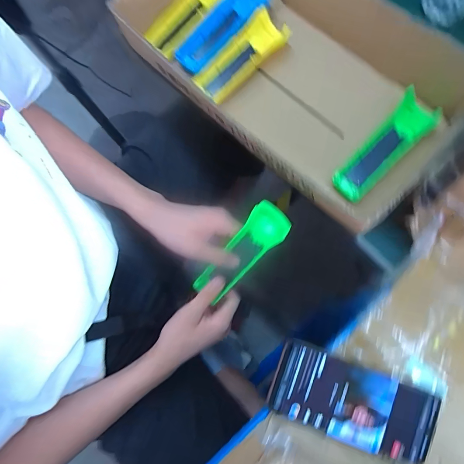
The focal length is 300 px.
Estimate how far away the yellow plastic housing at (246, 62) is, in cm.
41.8
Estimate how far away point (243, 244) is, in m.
0.395
